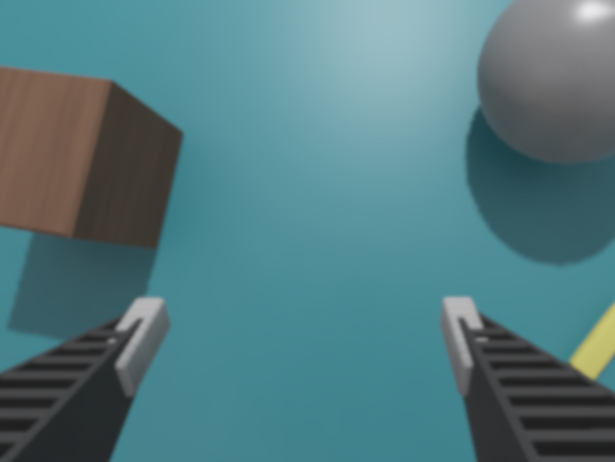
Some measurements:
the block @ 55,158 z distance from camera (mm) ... 146
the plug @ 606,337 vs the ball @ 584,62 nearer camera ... ball
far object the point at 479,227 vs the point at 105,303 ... point at 105,303
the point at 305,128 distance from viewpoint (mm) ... 190
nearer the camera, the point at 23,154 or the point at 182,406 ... point at 23,154
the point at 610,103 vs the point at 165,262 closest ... point at 610,103
